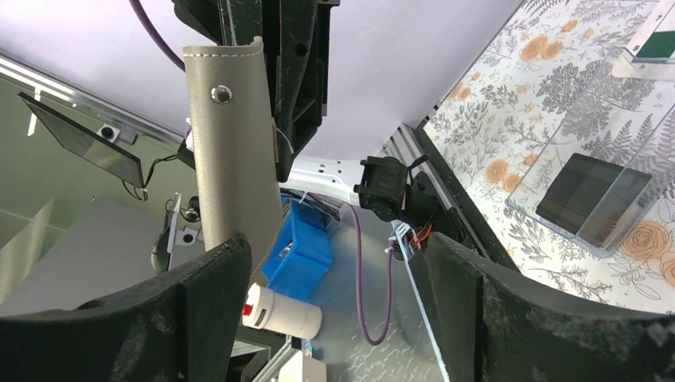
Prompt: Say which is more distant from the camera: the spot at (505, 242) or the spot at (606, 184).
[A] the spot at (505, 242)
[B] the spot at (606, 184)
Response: A

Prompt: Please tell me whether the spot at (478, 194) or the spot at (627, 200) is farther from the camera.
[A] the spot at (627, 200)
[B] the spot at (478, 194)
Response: B

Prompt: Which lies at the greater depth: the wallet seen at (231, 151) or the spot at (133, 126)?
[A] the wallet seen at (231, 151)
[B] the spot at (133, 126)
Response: B

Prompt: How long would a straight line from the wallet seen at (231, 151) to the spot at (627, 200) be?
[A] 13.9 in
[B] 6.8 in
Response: A

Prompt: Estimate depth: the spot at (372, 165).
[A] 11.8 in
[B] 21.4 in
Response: B

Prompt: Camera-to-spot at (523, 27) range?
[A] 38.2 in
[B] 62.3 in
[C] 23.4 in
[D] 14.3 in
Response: C

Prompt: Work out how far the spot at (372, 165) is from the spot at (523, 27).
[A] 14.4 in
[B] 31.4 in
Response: A

